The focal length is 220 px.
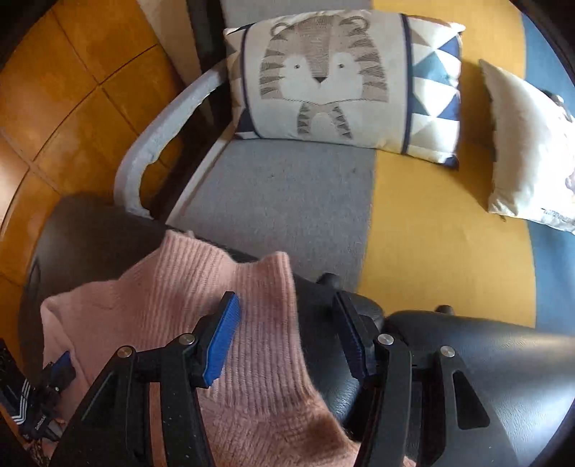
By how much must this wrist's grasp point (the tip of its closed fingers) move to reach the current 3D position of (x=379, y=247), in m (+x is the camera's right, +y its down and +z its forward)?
(0.144, -0.024, 0.184)

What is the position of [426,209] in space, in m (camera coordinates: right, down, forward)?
(0.244, -0.051, 0.319)

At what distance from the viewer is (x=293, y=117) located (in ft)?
1.27

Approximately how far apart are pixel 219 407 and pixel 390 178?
0.41 metres

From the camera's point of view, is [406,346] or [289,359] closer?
[406,346]

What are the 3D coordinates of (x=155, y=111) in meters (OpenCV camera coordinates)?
(-0.589, -0.582, 0.753)

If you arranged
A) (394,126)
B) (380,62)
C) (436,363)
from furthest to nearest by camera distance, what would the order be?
(394,126), (380,62), (436,363)

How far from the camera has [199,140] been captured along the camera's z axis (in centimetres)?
106.9

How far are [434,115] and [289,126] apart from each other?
28.6 centimetres

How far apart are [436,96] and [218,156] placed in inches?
20.13

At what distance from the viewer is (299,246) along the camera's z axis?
1.133ft

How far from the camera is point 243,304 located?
4.63 inches

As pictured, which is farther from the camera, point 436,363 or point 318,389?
point 318,389

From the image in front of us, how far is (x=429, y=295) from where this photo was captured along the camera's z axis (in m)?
0.26

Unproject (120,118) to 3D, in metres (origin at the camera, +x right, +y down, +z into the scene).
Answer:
(-0.664, -0.492, 0.605)

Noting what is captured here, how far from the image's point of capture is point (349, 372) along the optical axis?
103mm

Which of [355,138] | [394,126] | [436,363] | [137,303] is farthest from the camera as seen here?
[355,138]

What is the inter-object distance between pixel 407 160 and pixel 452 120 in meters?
0.13

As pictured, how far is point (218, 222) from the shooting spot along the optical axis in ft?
1.34

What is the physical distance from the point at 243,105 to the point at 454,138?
442mm

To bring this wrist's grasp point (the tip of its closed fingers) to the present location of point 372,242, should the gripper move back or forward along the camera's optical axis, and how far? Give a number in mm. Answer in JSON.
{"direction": "forward", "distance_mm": 190}

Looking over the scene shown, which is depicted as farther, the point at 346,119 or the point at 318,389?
the point at 346,119

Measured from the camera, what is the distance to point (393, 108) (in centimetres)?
29.5

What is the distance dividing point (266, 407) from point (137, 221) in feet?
0.76

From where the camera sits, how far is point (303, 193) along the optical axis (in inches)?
15.33

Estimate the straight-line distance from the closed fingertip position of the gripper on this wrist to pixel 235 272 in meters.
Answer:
0.03

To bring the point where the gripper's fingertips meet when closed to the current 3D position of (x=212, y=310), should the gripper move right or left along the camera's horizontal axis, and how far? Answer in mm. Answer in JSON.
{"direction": "left", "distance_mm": 40}
